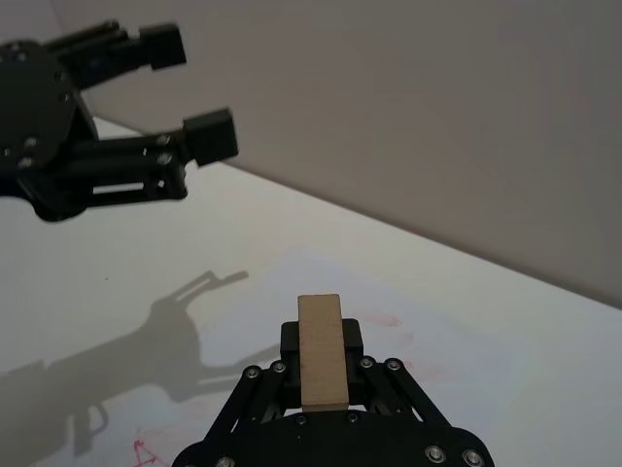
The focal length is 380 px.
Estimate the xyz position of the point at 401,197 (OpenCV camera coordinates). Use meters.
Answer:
(0.090, -0.036, 0.388)

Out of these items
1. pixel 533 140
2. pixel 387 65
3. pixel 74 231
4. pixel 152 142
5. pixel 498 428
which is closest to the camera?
pixel 152 142

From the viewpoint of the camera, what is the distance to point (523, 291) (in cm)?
33.5

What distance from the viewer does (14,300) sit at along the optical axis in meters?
0.339

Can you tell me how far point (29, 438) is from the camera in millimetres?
253

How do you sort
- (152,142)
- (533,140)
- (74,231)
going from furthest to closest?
(74,231) > (533,140) > (152,142)

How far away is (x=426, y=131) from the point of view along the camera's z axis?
0.337 metres

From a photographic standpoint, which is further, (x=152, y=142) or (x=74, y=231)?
(x=74, y=231)

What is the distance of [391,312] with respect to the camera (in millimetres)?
317

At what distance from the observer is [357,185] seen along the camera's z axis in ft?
1.347

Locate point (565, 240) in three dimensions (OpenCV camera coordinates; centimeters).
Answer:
(21.3, 0.6, 32.0)

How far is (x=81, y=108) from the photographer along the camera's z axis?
159 mm

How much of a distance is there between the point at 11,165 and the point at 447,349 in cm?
28.6

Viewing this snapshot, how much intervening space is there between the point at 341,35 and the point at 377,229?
0.186 meters

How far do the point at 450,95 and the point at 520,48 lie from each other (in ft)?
0.191

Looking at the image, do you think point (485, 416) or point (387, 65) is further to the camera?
point (387, 65)

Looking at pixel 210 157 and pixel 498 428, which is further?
pixel 498 428

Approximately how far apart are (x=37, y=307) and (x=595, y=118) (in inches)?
18.37

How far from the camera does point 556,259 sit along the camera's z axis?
1.091 feet

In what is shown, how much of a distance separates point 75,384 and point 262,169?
0.297 m

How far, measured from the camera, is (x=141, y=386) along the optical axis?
10.89 inches

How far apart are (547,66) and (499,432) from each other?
0.821 ft

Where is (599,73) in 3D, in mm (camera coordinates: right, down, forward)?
(189, -106, 250)
